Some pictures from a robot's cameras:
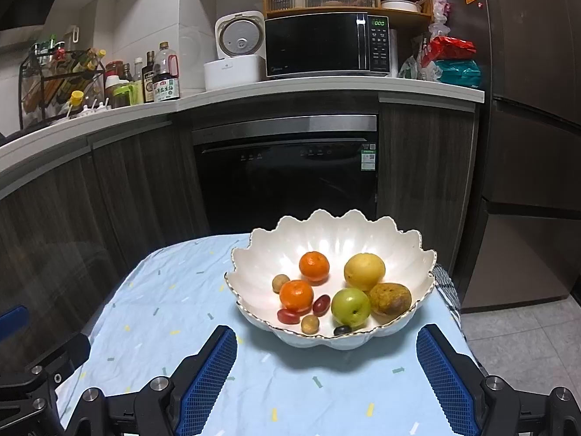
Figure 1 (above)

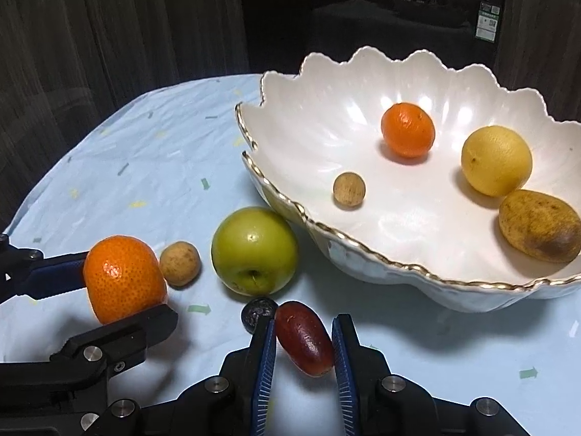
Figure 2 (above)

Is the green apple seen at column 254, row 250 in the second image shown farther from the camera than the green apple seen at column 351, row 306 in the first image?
nope
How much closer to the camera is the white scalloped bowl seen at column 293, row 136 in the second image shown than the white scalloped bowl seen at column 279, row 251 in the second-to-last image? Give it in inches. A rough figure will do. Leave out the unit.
8
